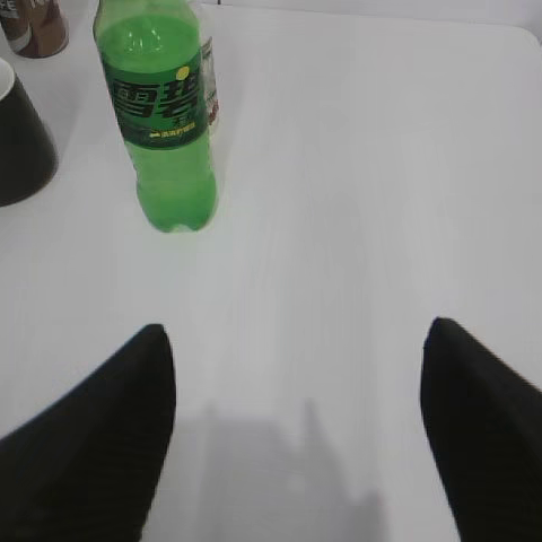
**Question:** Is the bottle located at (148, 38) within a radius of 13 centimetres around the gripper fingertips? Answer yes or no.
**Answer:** No.

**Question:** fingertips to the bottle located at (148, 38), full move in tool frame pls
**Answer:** 7.1 centimetres to the left, 5.5 centimetres up, 19.3 centimetres forward.

